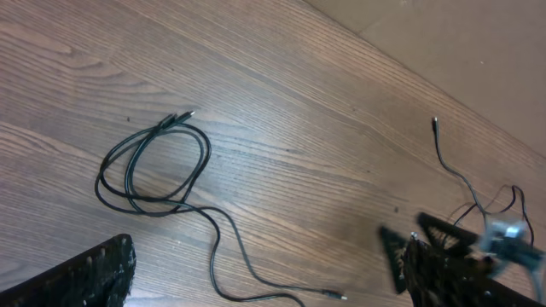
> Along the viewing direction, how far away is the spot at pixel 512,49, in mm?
445
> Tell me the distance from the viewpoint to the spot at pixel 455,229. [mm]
379
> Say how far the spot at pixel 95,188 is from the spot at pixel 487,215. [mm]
810
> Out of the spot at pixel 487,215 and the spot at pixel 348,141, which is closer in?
spot at pixel 348,141
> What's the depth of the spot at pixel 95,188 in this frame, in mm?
382
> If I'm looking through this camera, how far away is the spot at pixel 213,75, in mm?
441
